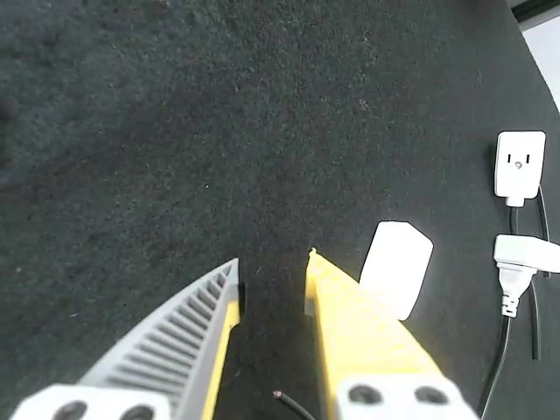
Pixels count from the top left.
Query: From the camera, how far is the outlet block?
Result: 29.2 centimetres
Query: The outlet block: how long?
Result: 5.5 centimetres
